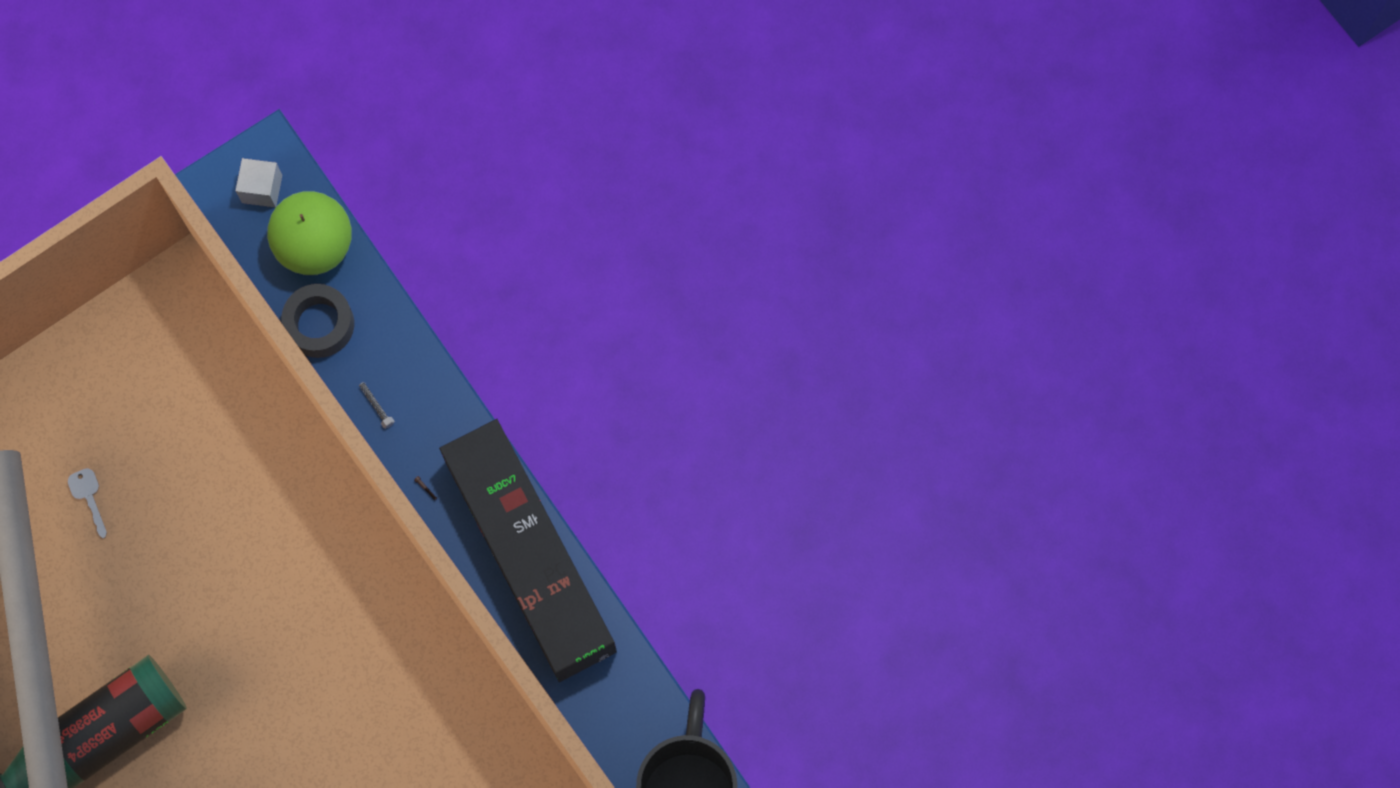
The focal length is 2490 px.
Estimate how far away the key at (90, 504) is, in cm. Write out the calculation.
True span ≈ 5.2 cm
Endpoints: (78, 471), (103, 537)
Span in the image = √((103 − 78)² + (537 − 471)²) = 71 px
Depth = focal length × true span ÷ span in the image = 2490 × 5.2 ÷ 71 = 182.4 cm
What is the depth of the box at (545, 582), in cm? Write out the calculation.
True span ≈ 18.6 cm
Endpoints: (468, 433), (588, 666)
Span in the image = √((588 − 468)² + (666 − 433)²) = 262 px
Depth = focal length × true span ÷ span in the image = 2490 × 18.6 ÷ 262 = 176.8 cm
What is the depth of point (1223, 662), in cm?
258.3
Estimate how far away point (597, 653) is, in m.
1.72
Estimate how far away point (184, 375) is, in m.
1.81
